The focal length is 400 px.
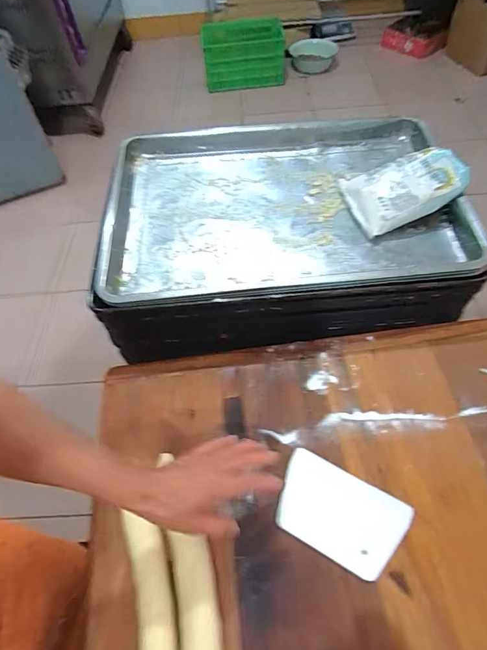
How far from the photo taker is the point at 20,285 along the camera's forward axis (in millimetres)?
2040

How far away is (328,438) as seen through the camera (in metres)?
0.560

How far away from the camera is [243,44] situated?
7.684 ft

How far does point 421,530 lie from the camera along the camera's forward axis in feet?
1.639

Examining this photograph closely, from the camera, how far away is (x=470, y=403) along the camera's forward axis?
0.575m

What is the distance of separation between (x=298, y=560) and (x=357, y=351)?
0.297 metres

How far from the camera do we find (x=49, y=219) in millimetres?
2021

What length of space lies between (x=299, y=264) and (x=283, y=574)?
0.429 m

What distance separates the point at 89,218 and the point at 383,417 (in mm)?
1893

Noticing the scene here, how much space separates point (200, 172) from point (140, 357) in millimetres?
383

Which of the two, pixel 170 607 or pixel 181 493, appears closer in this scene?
pixel 181 493

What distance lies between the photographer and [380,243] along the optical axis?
0.667m

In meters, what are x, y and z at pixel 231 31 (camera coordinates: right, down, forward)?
(-0.071, -1.705, 2.251)

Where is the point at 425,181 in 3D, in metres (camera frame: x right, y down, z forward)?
(0.306, -0.243, 0.663)

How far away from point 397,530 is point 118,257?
22.32 inches

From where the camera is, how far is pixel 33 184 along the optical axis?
2.003 m

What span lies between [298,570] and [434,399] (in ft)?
0.954

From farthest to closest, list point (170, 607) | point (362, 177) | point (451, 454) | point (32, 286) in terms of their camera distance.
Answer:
1. point (32, 286)
2. point (362, 177)
3. point (451, 454)
4. point (170, 607)

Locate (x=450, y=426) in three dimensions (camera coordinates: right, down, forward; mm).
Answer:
(284, 136, 561)

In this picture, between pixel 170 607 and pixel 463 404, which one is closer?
pixel 170 607

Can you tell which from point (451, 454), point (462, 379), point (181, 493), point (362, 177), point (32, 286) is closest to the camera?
point (181, 493)

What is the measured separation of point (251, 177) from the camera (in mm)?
780
